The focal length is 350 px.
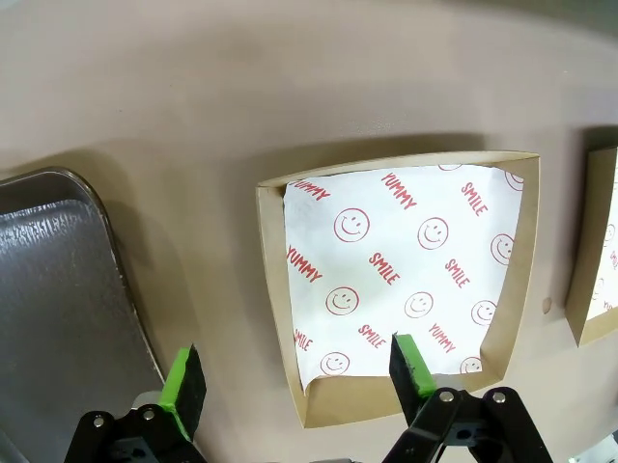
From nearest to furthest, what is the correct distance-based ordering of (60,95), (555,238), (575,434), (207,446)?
(60,95)
(555,238)
(207,446)
(575,434)

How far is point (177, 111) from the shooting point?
149mm

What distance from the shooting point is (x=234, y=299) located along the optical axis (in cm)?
18.6

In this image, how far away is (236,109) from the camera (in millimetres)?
152

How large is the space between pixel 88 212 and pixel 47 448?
0.263 meters

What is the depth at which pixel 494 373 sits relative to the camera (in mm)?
191

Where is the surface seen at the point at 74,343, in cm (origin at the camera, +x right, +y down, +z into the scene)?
(-14.5, 6.7, 18.3)

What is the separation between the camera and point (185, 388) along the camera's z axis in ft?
0.355

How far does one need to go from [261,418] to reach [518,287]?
0.187 meters

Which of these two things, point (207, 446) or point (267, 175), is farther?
point (207, 446)

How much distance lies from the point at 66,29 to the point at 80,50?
0.057 feet

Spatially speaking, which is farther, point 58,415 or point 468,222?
point 58,415

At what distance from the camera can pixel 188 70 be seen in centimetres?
14.3

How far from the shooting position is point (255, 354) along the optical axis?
201 millimetres

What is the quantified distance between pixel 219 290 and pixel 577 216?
0.237 m

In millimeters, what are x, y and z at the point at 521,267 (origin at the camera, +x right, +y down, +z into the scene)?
(119, 16, 165)

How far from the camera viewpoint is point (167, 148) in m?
0.155
